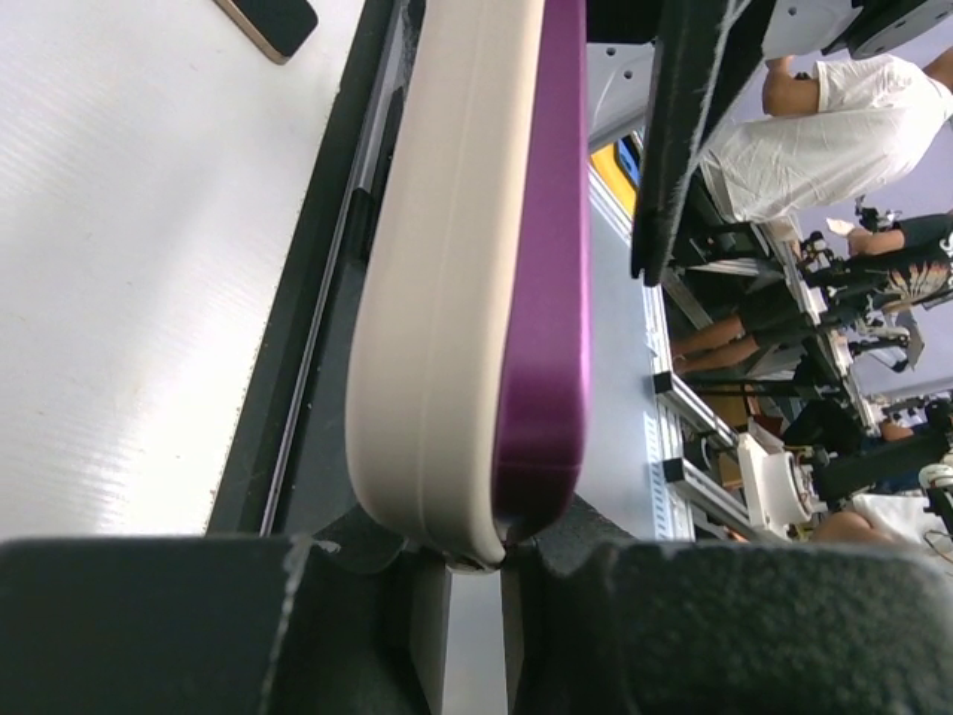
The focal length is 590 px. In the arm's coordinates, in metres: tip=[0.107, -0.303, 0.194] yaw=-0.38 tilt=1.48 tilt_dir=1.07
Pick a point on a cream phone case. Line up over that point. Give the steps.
Cream phone case: at (432, 298)
Spot straight below the gripper: (136, 543)
Error right in the image: about -0.072 m (measured parallel to the ground, though from here the point appears right of the landing spot)
Error up in the image: about -0.024 m (measured parallel to the ground, though from here the point appears above the landing spot)
Image right, in the arm's axes = (cos(yaw), sin(yaw)) = (cos(-0.38), sin(-0.38)) = (0.929, -0.371)
Image up, in the arm's axes = (-sin(yaw), cos(yaw)) = (0.371, 0.929)
Move = error right * image right + error up * image up = -0.072 * (0.929, -0.371) + (-0.024) * (0.371, 0.929) = (-0.076, 0.004) m
New position = tip + move = (0.107, -0.303) + (-0.076, 0.004) = (0.031, -0.299) m
Length of the move = sqrt((-0.076)^2 + 0.004^2) = 0.076 m
Lined up already (within 0.02 m)? 0.076 >= 0.02, so no
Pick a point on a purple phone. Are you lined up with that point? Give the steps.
Purple phone: at (544, 268)
Spot straight below the gripper: (136, 543)
Error right in the image: about -0.064 m (measured parallel to the ground, though from here the point appears right of the landing spot)
Error up in the image: about -0.020 m (measured parallel to the ground, though from here the point appears above the landing spot)
Image right, in the arm's axes = (cos(yaw), sin(yaw)) = (cos(-0.38), sin(-0.38)) = (0.929, -0.371)
Image up, in the arm's axes = (-sin(yaw), cos(yaw)) = (0.371, 0.929)
Move = error right * image right + error up * image up = -0.064 * (0.929, -0.371) + (-0.020) * (0.371, 0.929) = (-0.067, 0.005) m
New position = tip + move = (0.107, -0.303) + (-0.067, 0.005) = (0.040, -0.298) m
Length of the move = sqrt((-0.067)^2 + 0.005^2) = 0.067 m
Lined up (within 0.02 m)? 0.067 >= 0.02, so no
